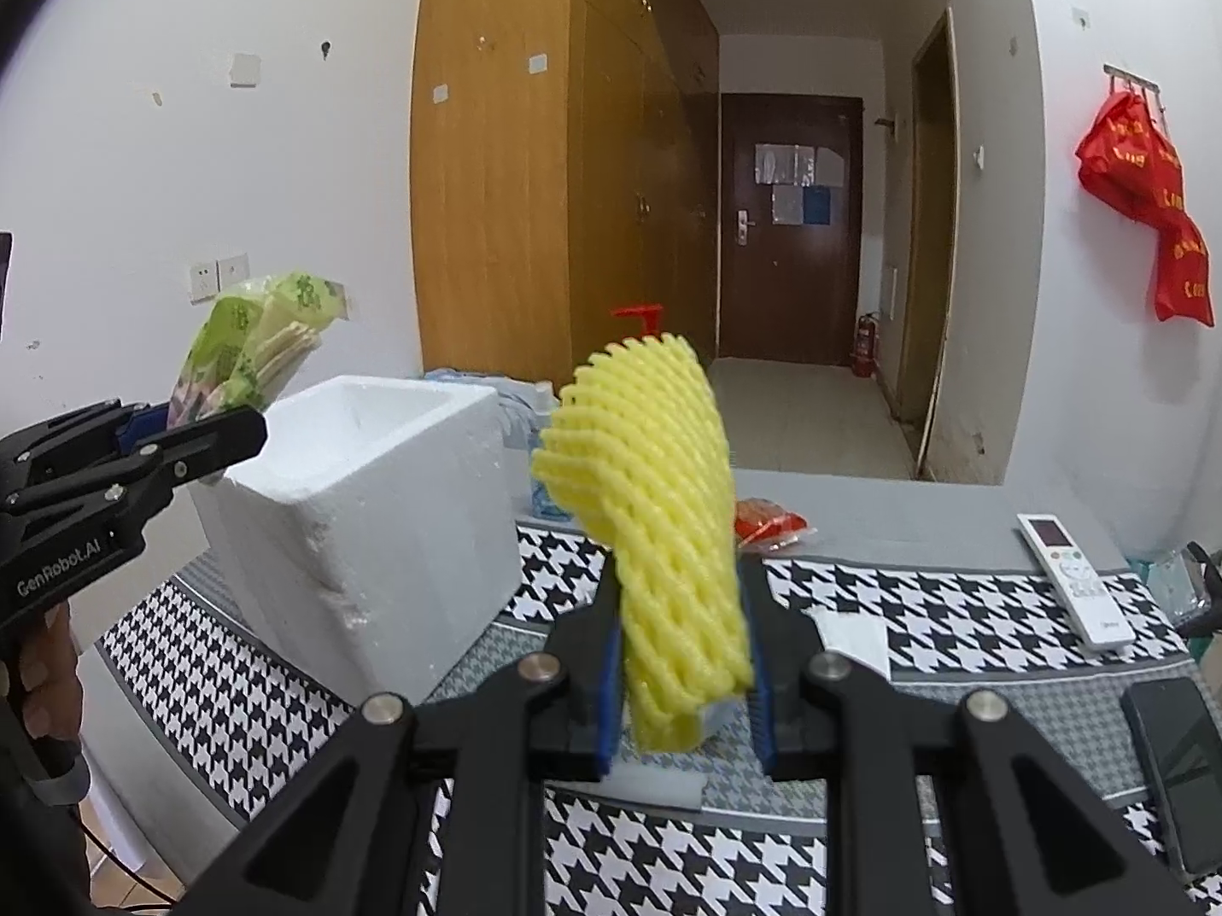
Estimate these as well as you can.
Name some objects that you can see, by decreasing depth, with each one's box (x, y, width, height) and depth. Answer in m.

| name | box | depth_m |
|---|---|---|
| brown door | [720, 94, 142, 271] | 3.753 |
| red fire extinguisher | [852, 313, 25, 64] | 3.583 |
| brown door | [897, 17, 60, 453] | 2.227 |
| red snack package | [734, 499, 78, 52] | 0.432 |
| white remote control | [1018, 514, 118, 137] | 0.284 |
| white foam box | [190, 376, 330, 328] | 0.228 |

